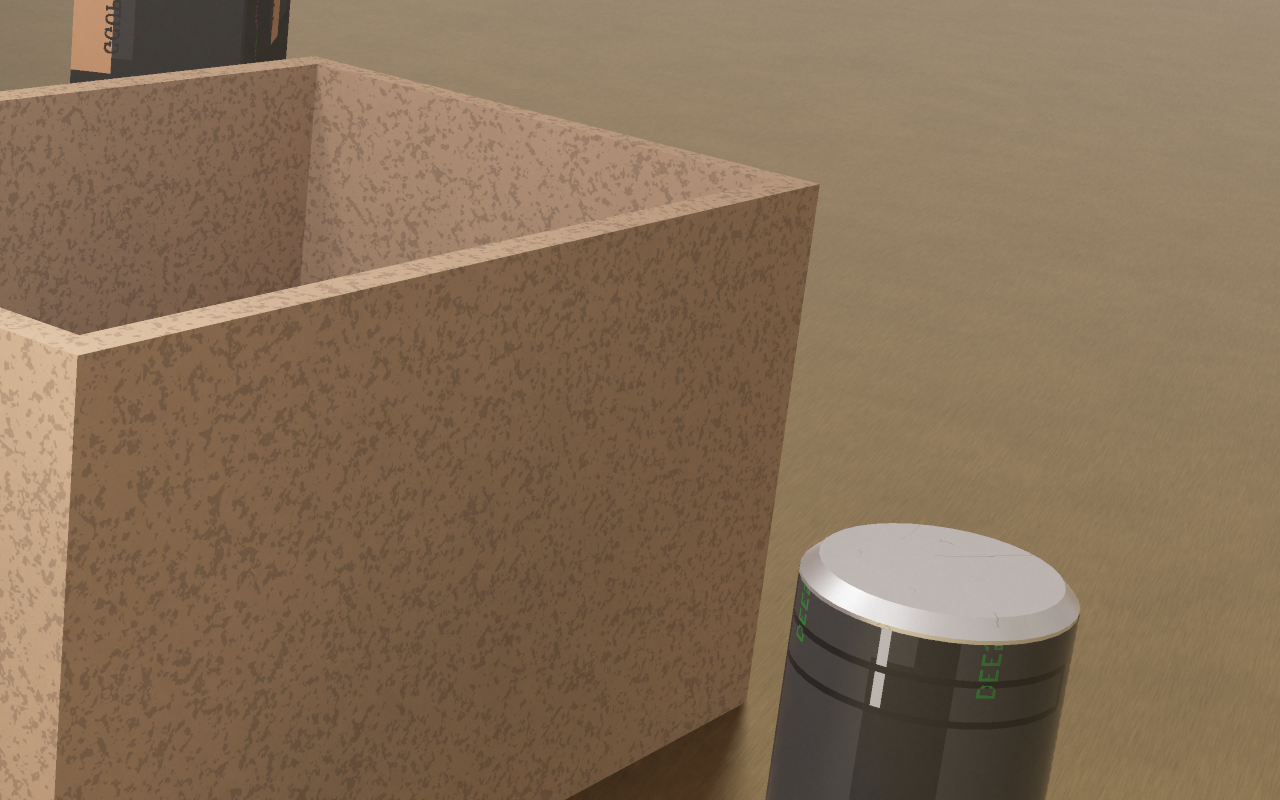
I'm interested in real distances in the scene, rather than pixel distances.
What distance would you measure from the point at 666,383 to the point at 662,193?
3.43 inches

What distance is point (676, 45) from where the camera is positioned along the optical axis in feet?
6.588

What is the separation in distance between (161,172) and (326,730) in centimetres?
24.4

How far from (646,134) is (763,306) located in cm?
92.4

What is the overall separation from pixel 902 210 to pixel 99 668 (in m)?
1.037

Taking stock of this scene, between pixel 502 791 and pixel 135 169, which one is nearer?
pixel 502 791

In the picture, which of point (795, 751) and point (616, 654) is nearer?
point (795, 751)

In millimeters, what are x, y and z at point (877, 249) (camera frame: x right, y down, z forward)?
(134, -85, 1415)

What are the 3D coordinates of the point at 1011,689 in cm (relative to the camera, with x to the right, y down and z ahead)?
(8.4, 6.5, 56.2)

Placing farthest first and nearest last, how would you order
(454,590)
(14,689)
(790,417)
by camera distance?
(790,417)
(454,590)
(14,689)

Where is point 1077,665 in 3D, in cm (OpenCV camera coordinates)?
(15.1, 9.1, 86.0)

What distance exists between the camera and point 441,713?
65.2 centimetres

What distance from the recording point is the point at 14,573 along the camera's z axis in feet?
1.734

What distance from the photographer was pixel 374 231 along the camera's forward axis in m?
0.836

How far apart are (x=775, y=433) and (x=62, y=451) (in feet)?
0.984

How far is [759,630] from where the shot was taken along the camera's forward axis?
85.7cm

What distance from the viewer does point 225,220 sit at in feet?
2.686

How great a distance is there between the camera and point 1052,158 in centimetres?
173.8

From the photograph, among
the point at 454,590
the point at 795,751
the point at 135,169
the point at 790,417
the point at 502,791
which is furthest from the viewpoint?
the point at 790,417

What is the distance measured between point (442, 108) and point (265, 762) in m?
0.282

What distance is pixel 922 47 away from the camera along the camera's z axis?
2.151 m

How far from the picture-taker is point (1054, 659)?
569mm
